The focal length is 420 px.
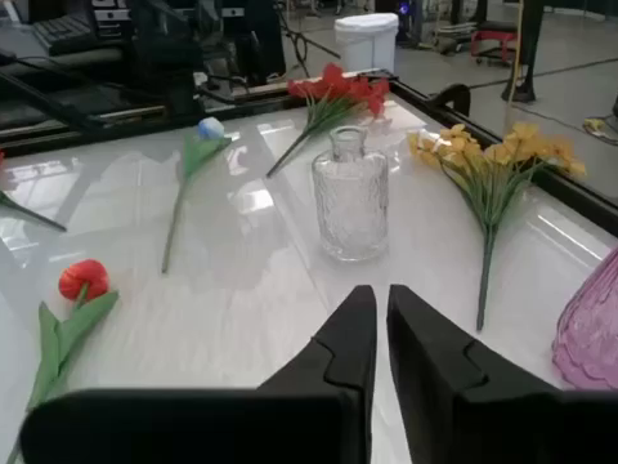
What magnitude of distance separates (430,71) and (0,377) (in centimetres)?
371.8

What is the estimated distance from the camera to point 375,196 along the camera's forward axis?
0.334 meters

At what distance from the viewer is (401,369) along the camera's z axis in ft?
0.272

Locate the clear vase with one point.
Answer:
[350,193]

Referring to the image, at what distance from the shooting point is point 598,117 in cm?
240.7

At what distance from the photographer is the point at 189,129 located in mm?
687

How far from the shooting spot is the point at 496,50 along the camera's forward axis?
3457 mm

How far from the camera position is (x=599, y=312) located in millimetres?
215

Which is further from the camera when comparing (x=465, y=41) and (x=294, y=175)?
(x=465, y=41)

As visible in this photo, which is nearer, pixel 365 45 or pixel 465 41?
pixel 365 45

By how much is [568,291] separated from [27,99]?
0.706m

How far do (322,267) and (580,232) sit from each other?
0.249 meters

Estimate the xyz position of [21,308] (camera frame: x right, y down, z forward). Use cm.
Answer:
(-24.2, 6.5, 36.8)

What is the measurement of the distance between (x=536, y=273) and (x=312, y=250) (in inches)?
7.84

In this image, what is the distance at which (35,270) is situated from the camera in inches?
16.25

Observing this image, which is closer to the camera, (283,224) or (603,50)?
(283,224)

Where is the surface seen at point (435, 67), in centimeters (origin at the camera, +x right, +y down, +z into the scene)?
(112.1, -144.7, 356.9)

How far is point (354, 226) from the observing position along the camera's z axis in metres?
0.344
